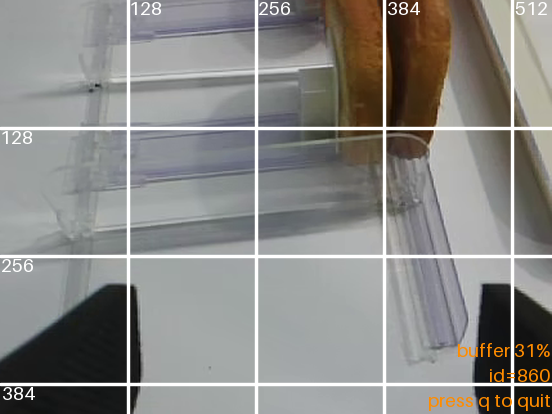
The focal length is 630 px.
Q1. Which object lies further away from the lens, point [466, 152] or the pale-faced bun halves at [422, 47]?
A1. point [466, 152]

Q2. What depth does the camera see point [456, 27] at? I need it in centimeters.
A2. 39.0

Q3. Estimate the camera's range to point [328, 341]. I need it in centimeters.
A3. 29.0

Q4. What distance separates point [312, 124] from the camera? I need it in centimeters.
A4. 35.0

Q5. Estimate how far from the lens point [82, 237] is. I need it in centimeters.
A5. 32.7

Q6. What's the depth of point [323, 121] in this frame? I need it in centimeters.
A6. 34.3

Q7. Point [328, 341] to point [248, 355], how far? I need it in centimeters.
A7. 3.7

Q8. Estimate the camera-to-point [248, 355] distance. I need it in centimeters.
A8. 29.0

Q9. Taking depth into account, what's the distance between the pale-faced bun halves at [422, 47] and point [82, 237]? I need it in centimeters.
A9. 19.2

